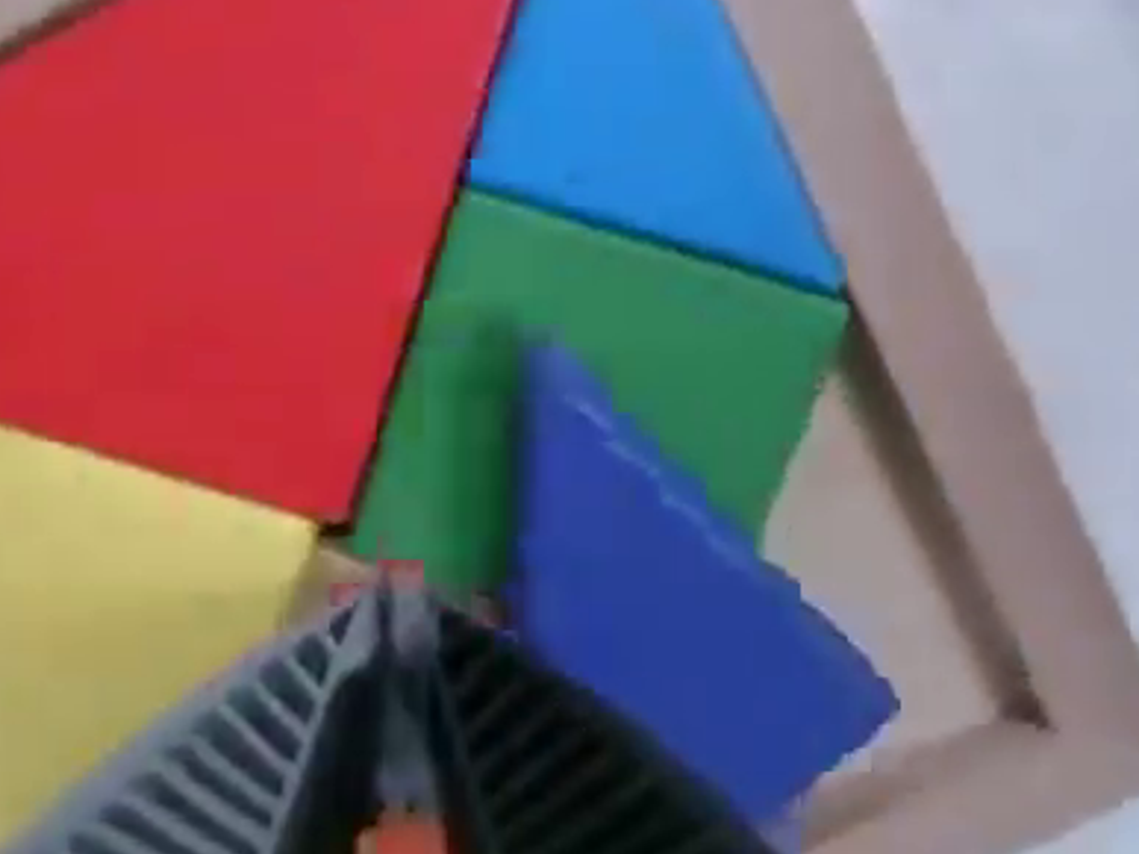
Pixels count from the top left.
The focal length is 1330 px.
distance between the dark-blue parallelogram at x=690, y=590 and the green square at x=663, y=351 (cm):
2.0
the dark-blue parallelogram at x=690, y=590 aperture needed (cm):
1.9
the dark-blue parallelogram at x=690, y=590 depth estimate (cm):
10.8
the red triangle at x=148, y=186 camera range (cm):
11.1
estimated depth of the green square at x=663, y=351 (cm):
11.2
